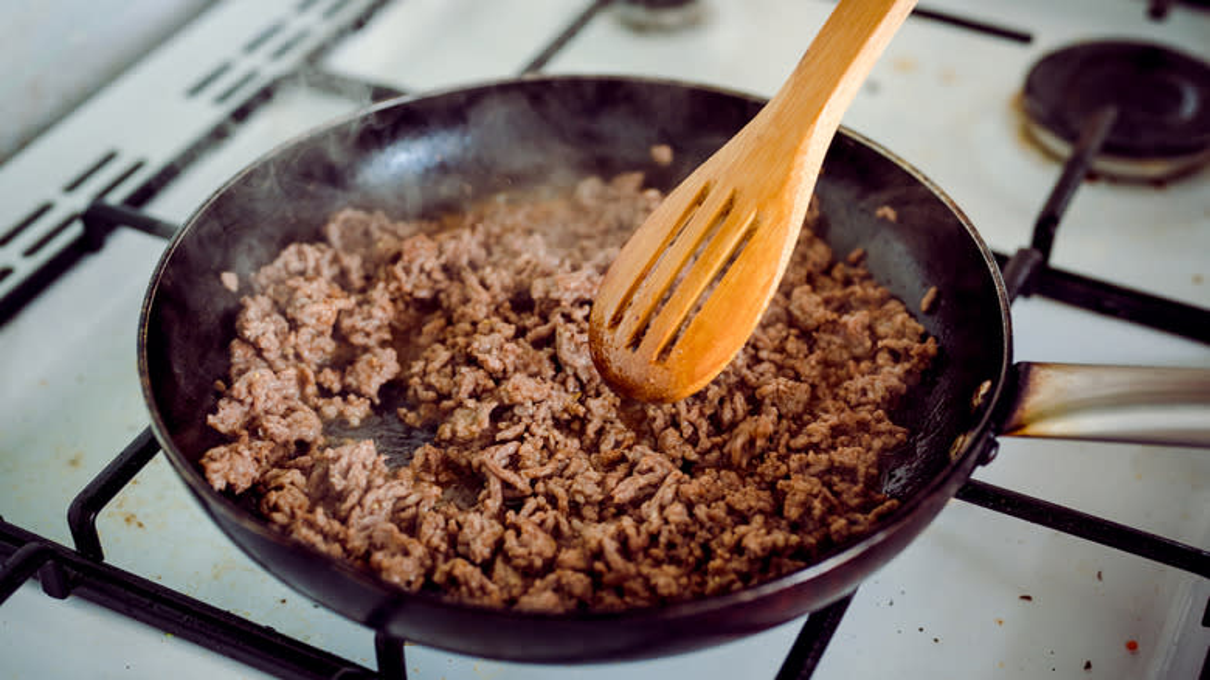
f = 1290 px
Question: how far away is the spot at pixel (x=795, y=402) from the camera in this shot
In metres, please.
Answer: Roughly 0.400 m.

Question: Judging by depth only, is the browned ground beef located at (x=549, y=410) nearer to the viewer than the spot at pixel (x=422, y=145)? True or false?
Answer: True.

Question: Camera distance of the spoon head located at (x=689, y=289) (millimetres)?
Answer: The camera is 374 mm from the spoon head located at (x=689, y=289).

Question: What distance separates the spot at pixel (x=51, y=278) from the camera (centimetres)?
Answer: Depth: 46.2 cm.

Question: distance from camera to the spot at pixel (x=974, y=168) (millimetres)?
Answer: It's 516 mm away.

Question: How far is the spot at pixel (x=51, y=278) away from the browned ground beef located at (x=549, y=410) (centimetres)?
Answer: Around 19.6 cm.

